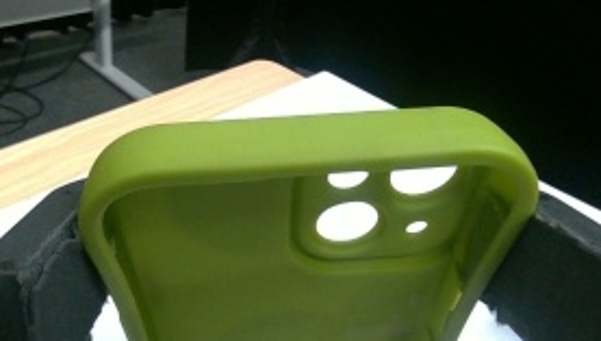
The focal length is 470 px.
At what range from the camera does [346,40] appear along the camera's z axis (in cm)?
137.9

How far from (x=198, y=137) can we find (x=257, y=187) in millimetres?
14

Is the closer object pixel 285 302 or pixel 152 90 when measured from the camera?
pixel 285 302

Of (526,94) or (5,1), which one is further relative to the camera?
(5,1)

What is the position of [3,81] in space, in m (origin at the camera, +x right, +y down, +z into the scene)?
(-1.078, -0.324, 1.605)

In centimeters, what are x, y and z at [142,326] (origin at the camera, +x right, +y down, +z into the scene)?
(-3.0, 2.9, 8.5)

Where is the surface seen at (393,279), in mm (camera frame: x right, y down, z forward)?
(19, 22, 97)

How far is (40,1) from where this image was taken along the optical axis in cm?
149.2

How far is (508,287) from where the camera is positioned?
88 mm

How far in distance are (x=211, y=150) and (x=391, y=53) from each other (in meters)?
1.24

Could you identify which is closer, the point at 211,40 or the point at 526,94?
the point at 526,94

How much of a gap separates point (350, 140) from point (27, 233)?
0.05m

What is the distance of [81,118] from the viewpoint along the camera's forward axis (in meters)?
1.54

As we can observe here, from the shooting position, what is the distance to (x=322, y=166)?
2.68 inches

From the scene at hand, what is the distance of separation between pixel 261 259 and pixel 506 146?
46 mm

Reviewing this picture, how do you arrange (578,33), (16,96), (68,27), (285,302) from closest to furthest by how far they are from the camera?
1. (285,302)
2. (578,33)
3. (16,96)
4. (68,27)

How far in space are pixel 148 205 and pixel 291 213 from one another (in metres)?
0.03

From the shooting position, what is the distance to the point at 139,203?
0.08 m

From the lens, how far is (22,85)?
5.277 feet

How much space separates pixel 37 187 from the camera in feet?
1.24

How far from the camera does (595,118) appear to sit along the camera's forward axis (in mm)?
900

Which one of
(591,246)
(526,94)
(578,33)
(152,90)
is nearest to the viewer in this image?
(591,246)

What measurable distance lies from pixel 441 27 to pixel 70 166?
0.93 meters
